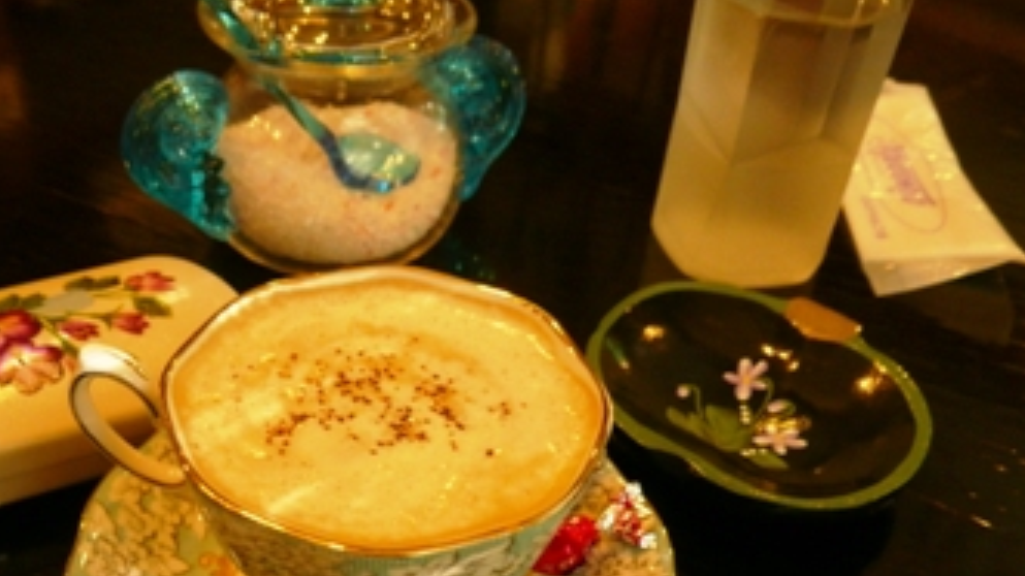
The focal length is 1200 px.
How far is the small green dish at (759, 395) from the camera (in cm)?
35.4
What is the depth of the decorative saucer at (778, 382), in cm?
35.4
